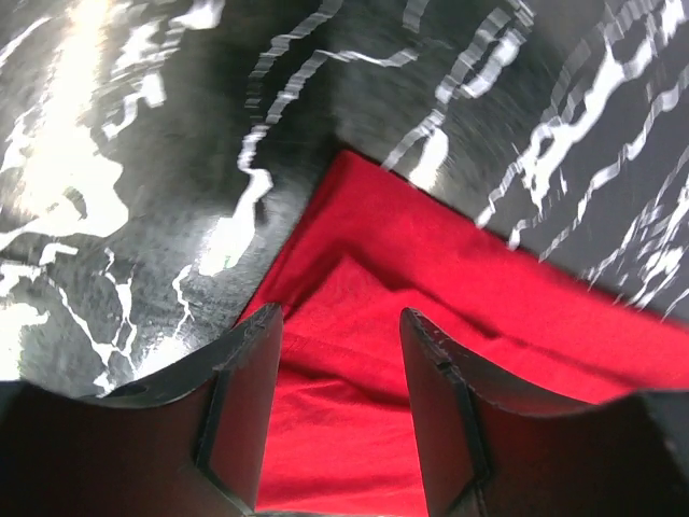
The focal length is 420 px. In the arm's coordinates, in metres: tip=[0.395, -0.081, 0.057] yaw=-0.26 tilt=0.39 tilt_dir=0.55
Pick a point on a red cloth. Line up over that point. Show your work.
Red cloth: pixel (374, 248)
Spot straight below the gripper: (315, 254)
Gap right in the image ≈ 0.027 m
Gap up in the image ≈ -0.001 m
Image right, in the arm's axes = (cos(yaw), sin(yaw)) = (cos(-0.26), sin(-0.26)) = (0.966, -0.257)
Image up, in the arm's axes = (-sin(yaw), cos(yaw)) = (0.257, 0.966)
Move = gap right * image right + gap up * image up = 0.027 * (0.966, -0.257) + (-0.001) * (0.257, 0.966) = (0.026, -0.008) m
New position = tip + move = (0.395, -0.081) + (0.026, -0.008) = (0.421, -0.089) m
Distance to move = sqrt(0.026^2 + (-0.008)^2) = 0.027 m
Lined up to begin with (within 0.02 m)? 0.027 >= 0.02, so no
